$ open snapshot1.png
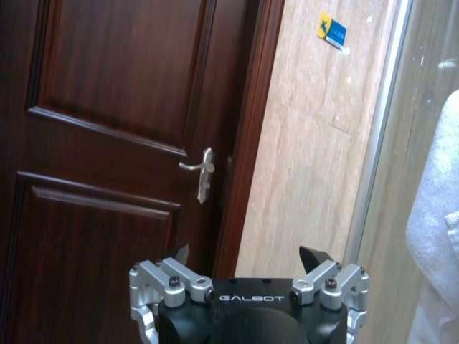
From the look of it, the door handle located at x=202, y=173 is 0.864 metres from the camera.
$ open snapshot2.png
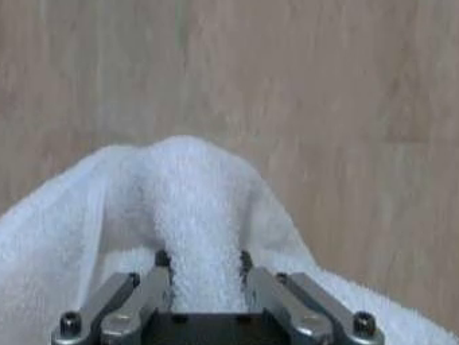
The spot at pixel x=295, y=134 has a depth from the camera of 0.402 metres.
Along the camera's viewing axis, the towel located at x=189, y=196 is 0.202 metres out.
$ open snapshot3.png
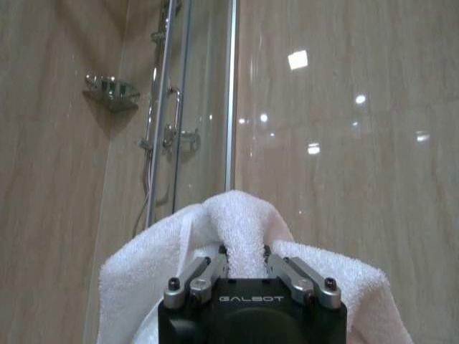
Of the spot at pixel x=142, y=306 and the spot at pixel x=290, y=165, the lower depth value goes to the spot at pixel x=142, y=306.
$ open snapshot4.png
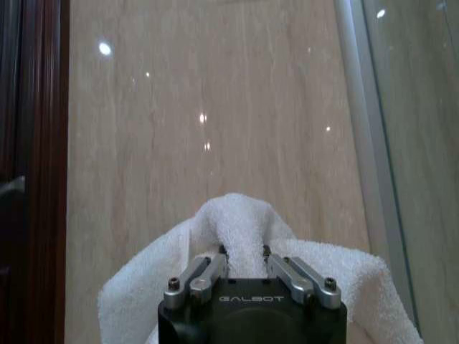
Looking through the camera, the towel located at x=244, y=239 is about 0.201 metres away.
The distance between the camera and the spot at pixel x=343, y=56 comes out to 0.427 metres.
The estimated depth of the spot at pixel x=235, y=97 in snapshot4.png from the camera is 0.418 metres.
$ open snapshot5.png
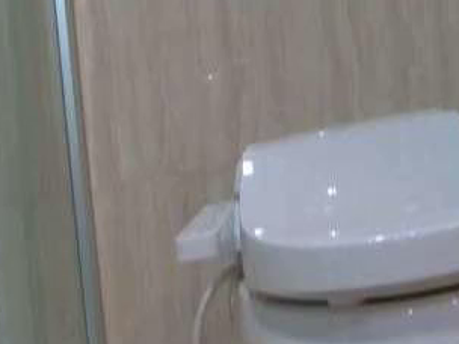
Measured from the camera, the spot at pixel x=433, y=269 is 0.471 metres away.
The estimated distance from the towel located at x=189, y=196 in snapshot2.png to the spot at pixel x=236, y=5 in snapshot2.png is 0.206 metres.
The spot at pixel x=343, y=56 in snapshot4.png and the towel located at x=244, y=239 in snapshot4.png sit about 0.361 metres from each other.
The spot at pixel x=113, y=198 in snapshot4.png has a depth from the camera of 0.373 metres.
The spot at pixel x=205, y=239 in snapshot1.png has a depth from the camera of 0.902 metres.
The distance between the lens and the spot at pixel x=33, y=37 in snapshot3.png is 1.213 metres.
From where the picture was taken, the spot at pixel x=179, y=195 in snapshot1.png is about 0.856 metres away.
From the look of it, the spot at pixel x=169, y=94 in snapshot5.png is 1.273 metres from the camera.
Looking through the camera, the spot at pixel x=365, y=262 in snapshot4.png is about 0.191 metres away.
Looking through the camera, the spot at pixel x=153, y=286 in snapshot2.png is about 0.160 metres away.
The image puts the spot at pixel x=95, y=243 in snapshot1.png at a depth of 0.780 metres.
